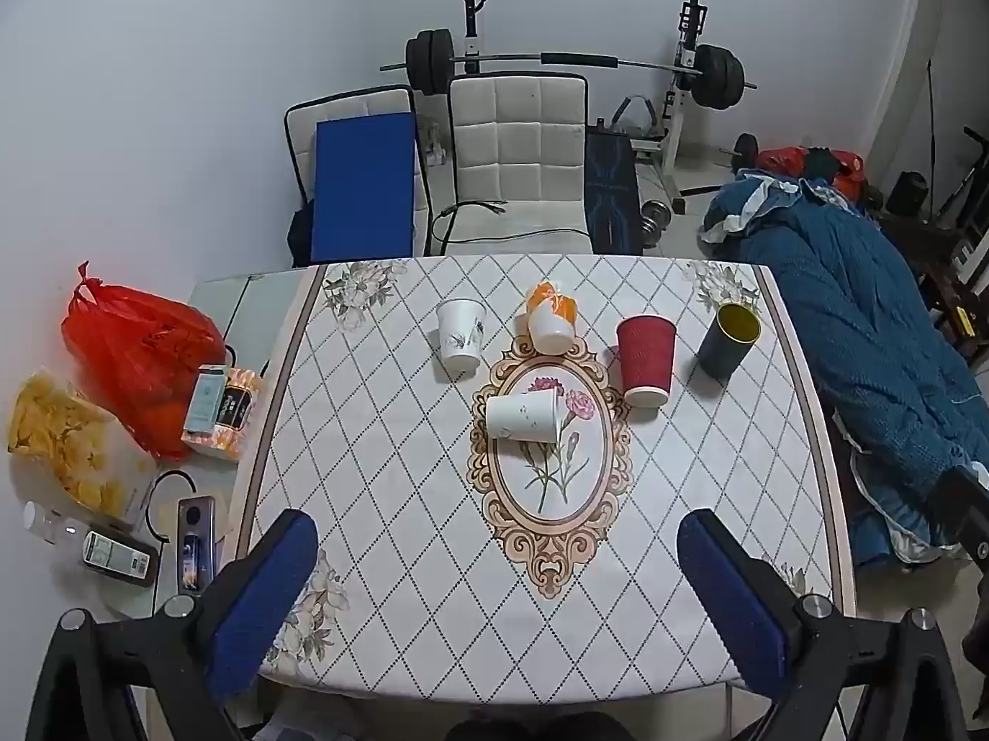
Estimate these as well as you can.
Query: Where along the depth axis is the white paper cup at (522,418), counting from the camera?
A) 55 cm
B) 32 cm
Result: A
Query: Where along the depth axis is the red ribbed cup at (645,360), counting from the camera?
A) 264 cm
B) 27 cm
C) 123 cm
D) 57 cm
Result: D
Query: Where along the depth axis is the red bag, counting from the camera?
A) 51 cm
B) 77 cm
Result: A
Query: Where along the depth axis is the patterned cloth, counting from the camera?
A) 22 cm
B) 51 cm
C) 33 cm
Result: B
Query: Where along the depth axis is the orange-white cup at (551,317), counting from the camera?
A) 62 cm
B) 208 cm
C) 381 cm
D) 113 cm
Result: A
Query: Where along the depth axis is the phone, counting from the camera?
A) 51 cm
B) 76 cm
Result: A
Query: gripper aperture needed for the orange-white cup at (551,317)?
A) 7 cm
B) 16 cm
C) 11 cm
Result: A
